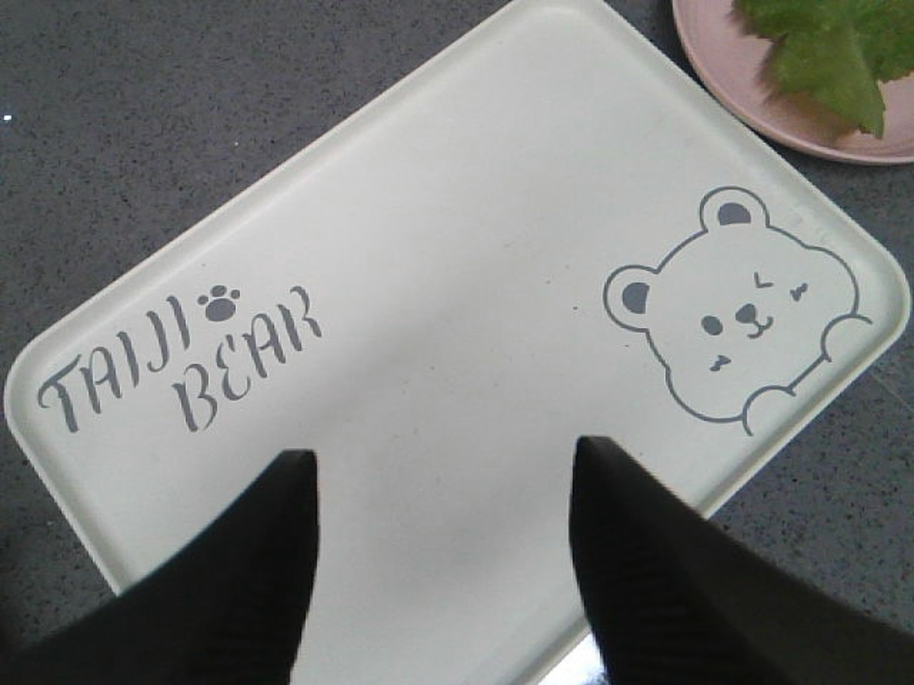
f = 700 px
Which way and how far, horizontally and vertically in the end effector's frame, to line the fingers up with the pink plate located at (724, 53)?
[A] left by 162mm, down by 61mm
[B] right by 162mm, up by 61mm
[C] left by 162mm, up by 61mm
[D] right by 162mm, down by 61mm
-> [B]
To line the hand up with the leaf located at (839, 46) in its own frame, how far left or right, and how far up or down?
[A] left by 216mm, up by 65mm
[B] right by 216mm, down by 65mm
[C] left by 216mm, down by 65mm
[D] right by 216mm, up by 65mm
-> [D]
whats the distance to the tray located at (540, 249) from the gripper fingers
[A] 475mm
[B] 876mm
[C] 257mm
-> [C]
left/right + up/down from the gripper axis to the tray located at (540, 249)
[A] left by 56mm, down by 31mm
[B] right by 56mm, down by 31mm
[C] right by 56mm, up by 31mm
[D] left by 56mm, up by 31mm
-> [B]
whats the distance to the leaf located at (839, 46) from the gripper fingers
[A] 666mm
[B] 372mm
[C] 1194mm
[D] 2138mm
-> [B]
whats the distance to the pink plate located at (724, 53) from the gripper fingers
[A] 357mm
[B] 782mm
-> [A]
